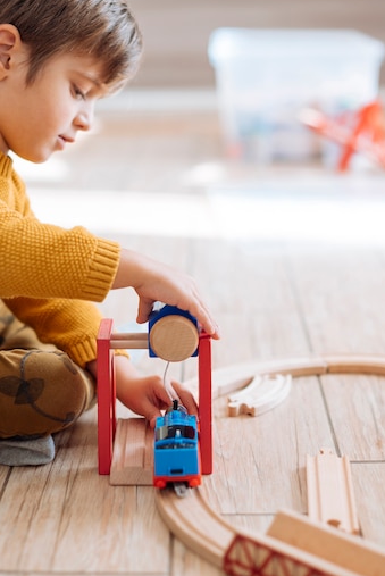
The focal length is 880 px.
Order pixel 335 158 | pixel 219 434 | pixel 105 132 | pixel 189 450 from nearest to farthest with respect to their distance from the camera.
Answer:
pixel 189 450 < pixel 219 434 < pixel 335 158 < pixel 105 132

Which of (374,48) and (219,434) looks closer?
(219,434)

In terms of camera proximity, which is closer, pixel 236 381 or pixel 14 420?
pixel 14 420

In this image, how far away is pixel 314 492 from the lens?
0.85 meters

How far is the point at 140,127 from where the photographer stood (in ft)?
9.84

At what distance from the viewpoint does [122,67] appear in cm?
100

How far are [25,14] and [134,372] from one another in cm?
42

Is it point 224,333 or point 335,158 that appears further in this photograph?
point 335,158

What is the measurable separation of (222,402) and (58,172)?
1.38 m

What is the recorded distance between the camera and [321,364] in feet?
3.79

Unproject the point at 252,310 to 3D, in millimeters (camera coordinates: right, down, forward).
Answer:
(95, 36, 1398)

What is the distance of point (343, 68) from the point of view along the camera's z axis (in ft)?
8.30

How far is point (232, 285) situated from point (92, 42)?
64 cm

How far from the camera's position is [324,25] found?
119 inches

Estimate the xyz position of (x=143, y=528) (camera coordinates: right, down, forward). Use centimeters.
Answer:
(-4, 22, 81)

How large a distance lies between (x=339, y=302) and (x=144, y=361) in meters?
0.38

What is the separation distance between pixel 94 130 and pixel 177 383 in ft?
6.74

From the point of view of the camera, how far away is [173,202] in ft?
6.65

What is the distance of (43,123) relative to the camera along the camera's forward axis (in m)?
0.97

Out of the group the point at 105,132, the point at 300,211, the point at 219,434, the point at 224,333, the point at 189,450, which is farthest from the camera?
the point at 105,132

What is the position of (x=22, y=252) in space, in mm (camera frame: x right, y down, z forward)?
(-159, -33, 820)

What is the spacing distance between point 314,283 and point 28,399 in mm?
710

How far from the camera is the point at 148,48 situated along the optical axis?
307cm
